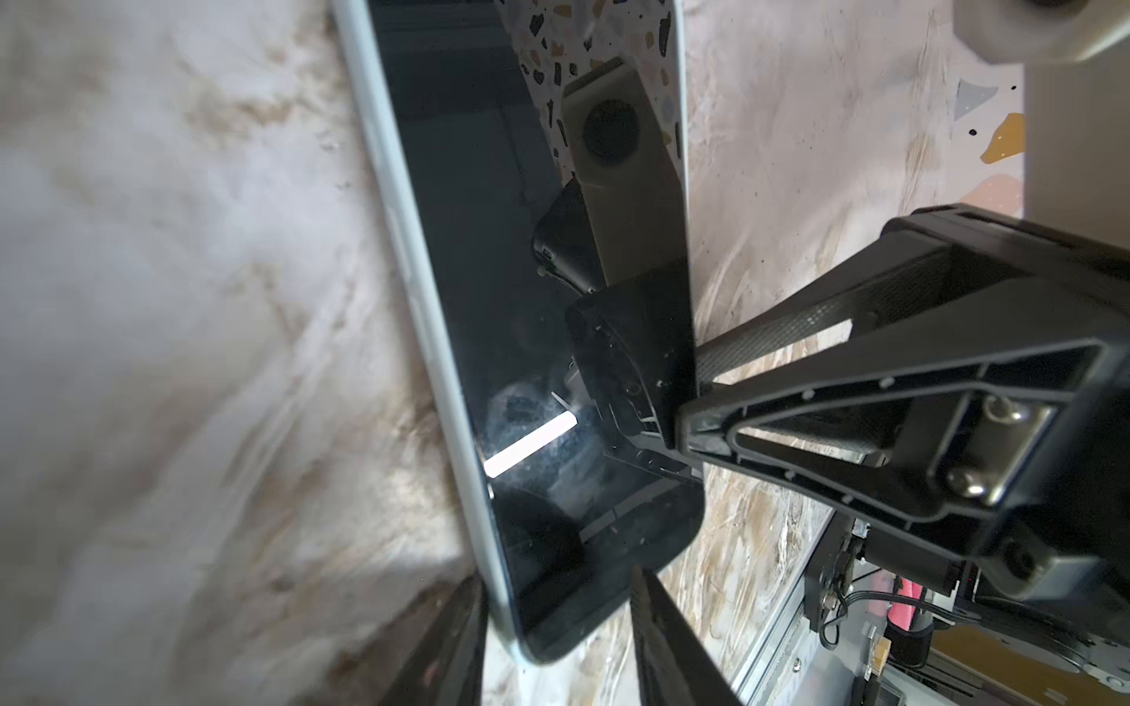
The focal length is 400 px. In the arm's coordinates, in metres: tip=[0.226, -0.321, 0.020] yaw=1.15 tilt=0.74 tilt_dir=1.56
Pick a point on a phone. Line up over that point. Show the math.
Phone: pixel (547, 165)
Going straight down, the gripper lands at: (534, 583)
Error right in the picture ≈ 0.003 m
Error up in the picture ≈ 0.091 m
Picture right, in the arm's axes = (cos(yaw), sin(yaw)) = (cos(1.15), sin(1.15)) = (0.408, 0.913)
Picture up, in the arm's axes = (-sin(yaw), cos(yaw)) = (-0.913, 0.408)
Move = error right · picture right + error up · picture up = 0.003 · (0.408, 0.913) + 0.091 · (-0.913, 0.408) = (-0.082, 0.040) m
New position = tip + move = (0.226, -0.321) + (-0.082, 0.040) = (0.144, -0.281) m
Distance to move = √((-0.082)² + 0.040²) = 0.091 m
Lined up already (within 0.02 m)? 0.091 ≥ 0.02, so no
